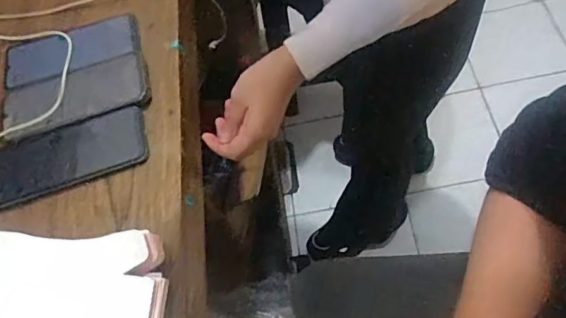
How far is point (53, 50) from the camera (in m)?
0.61
